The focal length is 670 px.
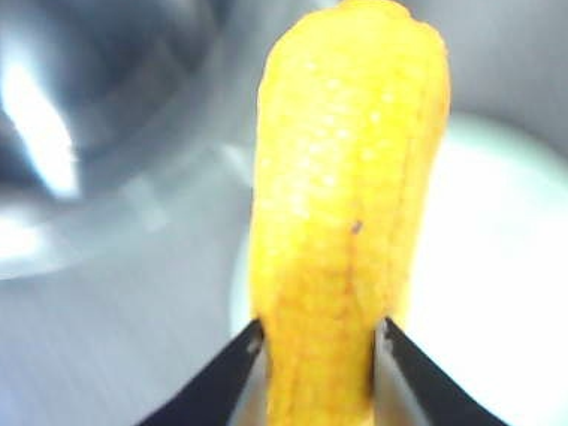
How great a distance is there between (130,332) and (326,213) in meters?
0.27

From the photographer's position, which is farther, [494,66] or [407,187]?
[494,66]

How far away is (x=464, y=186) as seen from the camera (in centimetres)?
35.0

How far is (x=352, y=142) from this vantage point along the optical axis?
121mm

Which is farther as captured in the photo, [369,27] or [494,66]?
[494,66]

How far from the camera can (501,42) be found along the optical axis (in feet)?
1.18

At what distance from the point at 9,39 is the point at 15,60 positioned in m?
0.01

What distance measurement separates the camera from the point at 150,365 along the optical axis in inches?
14.33

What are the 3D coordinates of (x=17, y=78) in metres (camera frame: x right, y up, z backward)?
(-0.131, 0.066, -0.341)

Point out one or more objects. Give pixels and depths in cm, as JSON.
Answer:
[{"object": "corn", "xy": [347, 227], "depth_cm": 12.1}, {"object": "plate", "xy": [534, 301], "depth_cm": 35.3}]

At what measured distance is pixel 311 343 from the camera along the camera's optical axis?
12.3cm

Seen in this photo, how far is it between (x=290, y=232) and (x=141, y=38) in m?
0.25

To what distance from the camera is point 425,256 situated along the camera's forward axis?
0.35 meters

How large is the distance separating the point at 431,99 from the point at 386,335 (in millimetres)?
46

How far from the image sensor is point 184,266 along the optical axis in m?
0.36

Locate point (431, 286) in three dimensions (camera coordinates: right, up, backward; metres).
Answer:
(0.078, -0.039, -0.355)

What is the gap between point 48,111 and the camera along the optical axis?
0.35m
